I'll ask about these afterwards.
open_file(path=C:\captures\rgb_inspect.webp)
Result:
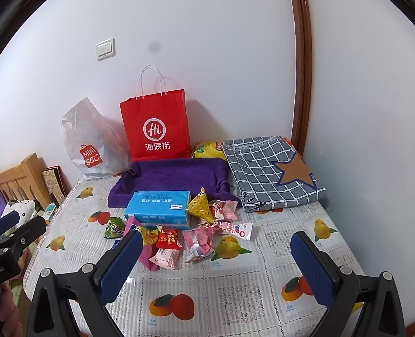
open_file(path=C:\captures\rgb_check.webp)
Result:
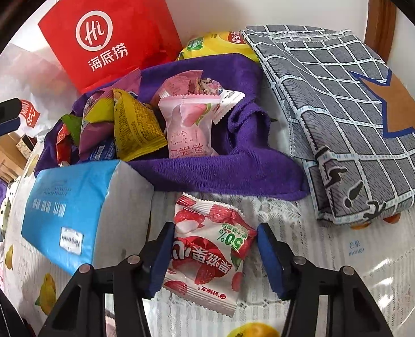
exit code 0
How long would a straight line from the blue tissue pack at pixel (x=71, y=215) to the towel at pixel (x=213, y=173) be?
4.1 in
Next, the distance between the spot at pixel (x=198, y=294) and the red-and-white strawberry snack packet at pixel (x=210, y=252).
1.1 in
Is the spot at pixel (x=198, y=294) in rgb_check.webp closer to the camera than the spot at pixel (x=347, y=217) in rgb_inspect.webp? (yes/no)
yes
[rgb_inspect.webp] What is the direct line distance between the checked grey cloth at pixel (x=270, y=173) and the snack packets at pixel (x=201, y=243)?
13.4 in
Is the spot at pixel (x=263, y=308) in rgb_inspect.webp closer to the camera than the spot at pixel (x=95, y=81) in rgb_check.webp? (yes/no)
yes
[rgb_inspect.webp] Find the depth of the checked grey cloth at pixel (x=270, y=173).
21.3 in
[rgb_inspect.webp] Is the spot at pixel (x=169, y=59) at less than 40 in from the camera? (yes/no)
yes
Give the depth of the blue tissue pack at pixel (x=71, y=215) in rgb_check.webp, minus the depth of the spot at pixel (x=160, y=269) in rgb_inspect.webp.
-8.3 in
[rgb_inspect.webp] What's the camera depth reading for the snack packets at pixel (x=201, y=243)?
12.4 in
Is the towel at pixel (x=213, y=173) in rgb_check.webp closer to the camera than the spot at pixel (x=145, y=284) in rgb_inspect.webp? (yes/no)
yes
